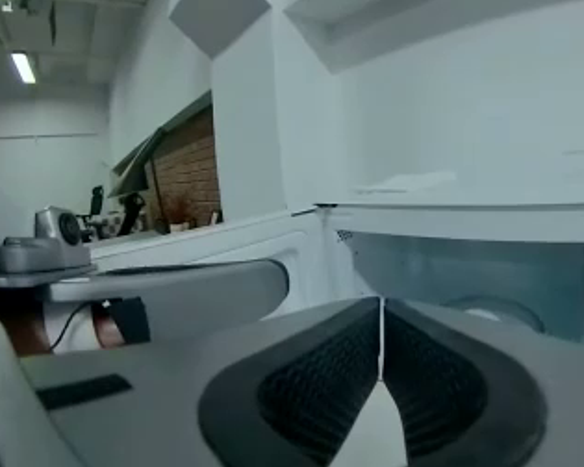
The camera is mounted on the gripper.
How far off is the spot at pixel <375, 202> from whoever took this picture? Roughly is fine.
Close to 28 centimeters.
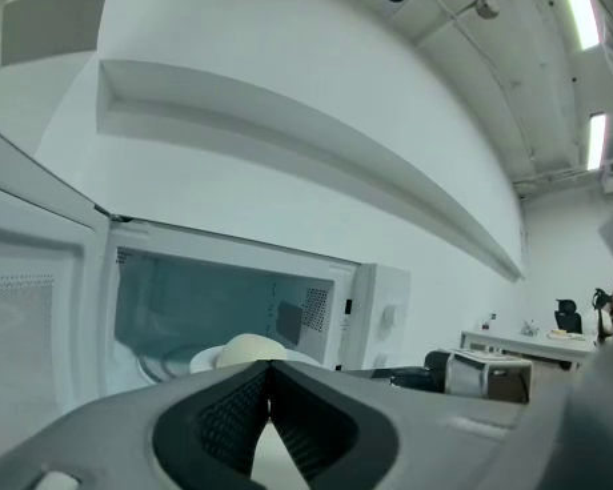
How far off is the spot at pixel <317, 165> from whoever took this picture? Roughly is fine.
Close to 73 centimeters.
